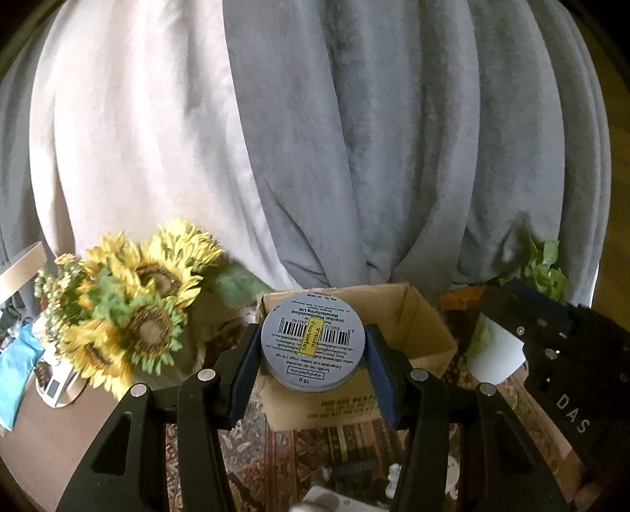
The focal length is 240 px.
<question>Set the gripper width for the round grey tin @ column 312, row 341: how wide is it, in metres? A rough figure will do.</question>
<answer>Close to 0.04 metres.</answer>
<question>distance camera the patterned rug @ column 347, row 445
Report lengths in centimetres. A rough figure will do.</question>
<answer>Looks like 26 centimetres.</answer>
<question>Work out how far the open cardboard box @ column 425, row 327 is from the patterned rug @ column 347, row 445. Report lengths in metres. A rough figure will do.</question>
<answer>It's about 0.20 metres.</answer>
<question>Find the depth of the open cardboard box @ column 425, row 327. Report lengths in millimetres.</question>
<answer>304 millimetres, roughly.</answer>
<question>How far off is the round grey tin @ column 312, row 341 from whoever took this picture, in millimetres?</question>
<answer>96 millimetres.</answer>
